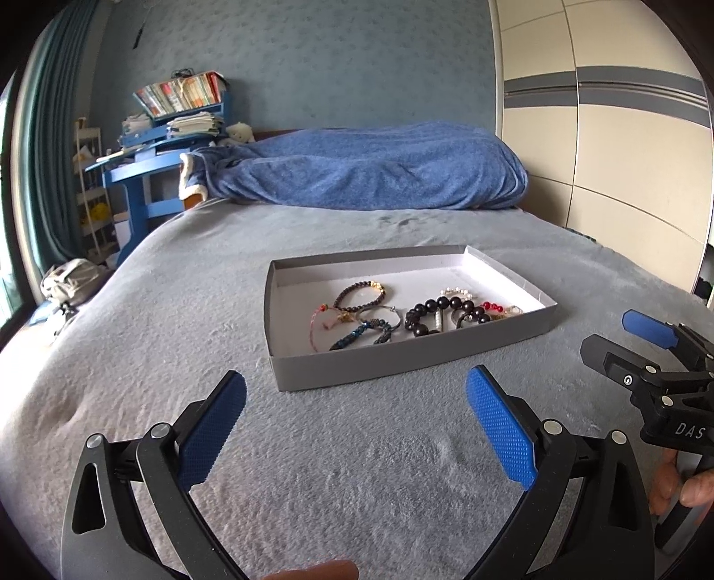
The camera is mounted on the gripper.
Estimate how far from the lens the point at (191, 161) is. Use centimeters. About 77.2 centimeters.
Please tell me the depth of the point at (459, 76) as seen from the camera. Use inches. Its depth is about 56.4 inches.
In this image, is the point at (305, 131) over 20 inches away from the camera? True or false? True
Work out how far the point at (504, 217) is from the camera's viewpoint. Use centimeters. The depth is 87.2 centimeters.
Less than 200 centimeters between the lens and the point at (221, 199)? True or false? True
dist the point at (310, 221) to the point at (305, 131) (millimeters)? Best guess: 733 millimeters.
